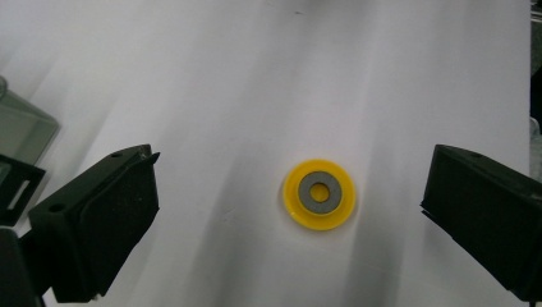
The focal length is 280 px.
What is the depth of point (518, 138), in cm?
12.4
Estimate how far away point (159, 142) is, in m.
0.13
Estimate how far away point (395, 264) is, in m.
0.11
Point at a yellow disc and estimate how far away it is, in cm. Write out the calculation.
Pixel: (318, 221)
Edges: (283, 195), (354, 195)
Size in the image = 354 - 283 = 71 px
Actual size ≈ 2.9 cm
Distance from the camera = focal length * actual size / size in the image = 280 * 2.9 / 71 = 11.4 cm
